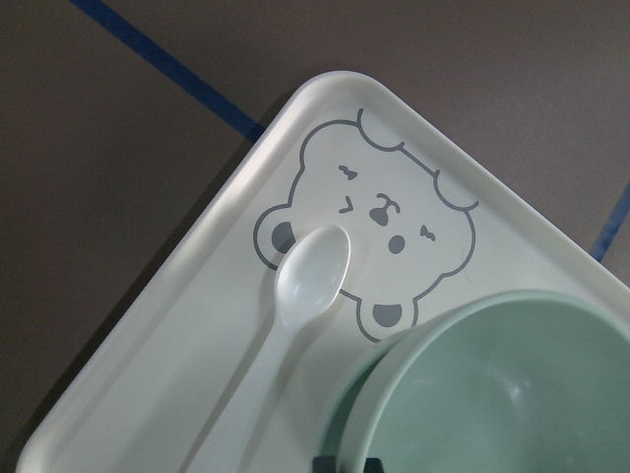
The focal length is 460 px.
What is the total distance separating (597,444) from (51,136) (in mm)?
282

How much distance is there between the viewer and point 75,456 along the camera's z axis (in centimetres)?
21.2

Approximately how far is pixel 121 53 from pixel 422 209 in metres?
0.174

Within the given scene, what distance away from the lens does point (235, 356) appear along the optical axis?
9.00 inches

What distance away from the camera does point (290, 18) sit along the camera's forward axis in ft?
0.798

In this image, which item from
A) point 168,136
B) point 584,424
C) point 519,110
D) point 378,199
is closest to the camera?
point 584,424

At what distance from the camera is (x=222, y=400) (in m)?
0.226

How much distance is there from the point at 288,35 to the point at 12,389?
0.718 feet

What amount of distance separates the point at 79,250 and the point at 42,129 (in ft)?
0.196

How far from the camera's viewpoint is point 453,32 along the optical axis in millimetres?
262

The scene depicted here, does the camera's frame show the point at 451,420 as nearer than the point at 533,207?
Yes

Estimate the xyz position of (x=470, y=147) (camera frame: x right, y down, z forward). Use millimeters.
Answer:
(88, -52, 261)

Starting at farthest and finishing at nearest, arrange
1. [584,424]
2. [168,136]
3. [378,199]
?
1. [378,199]
2. [168,136]
3. [584,424]

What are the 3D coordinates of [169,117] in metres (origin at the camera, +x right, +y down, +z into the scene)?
(-0.073, -0.061, 0.228)

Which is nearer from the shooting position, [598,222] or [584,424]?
[584,424]

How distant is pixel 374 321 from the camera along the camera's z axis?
24.5 cm

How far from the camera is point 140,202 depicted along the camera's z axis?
0.224 meters

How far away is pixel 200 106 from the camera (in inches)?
9.12

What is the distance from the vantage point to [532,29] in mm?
273

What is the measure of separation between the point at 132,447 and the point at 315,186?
156 mm

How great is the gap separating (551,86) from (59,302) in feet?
0.966

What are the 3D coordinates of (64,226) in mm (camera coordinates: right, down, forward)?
(-119, -6, 216)

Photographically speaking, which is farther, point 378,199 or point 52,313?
point 378,199
